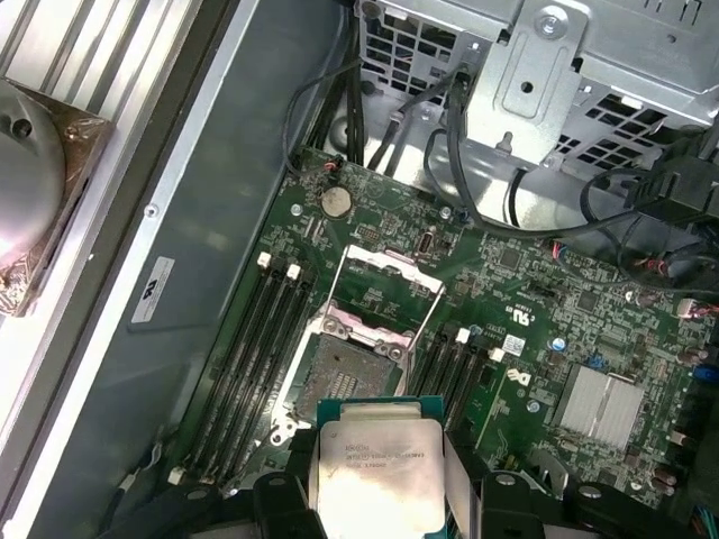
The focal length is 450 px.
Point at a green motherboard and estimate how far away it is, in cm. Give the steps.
Position in the image: (537, 326)
Edge pixels: (231, 303), (654, 471)
Apparent size = sqrt((654 - 231)^2 + (471 - 303)^2) = 455 px
True size: about 29.9 cm
Depth = focal length * true size / apparent size = 450 * 29.9 / 455 = 29.6 cm
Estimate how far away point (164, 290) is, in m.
0.20
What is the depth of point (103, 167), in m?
0.33
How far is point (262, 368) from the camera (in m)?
0.29
